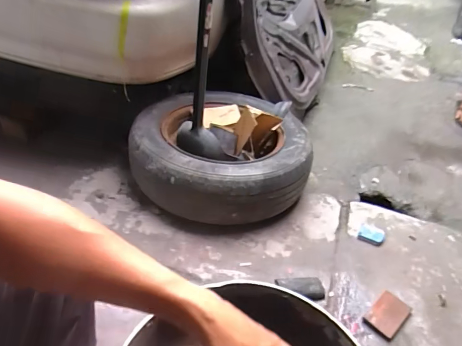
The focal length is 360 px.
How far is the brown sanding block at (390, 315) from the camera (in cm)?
85.9
